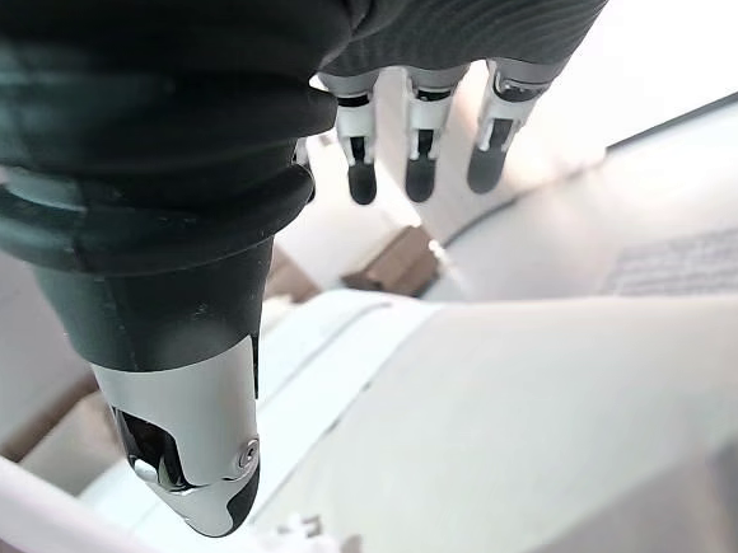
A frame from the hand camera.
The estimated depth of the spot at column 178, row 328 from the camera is 6 centimetres.
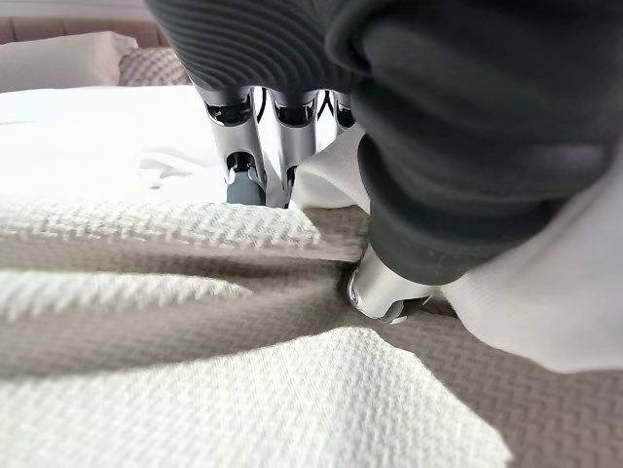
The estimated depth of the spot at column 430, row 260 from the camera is 7 centimetres.
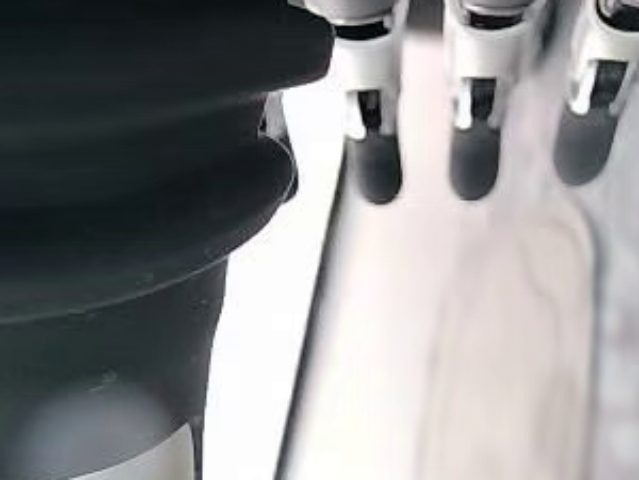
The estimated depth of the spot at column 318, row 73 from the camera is 7 centimetres.
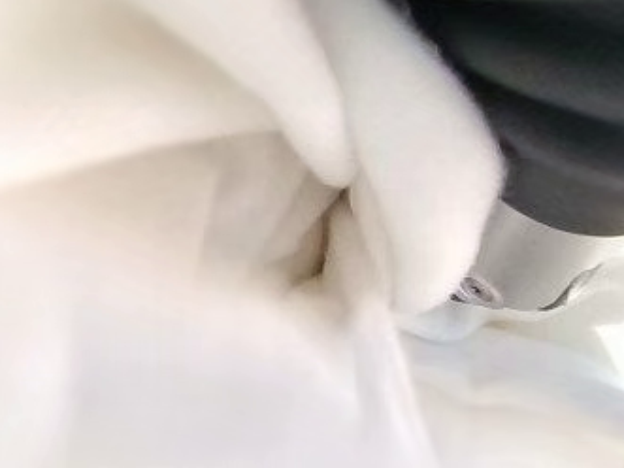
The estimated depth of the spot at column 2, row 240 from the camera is 7 centimetres.
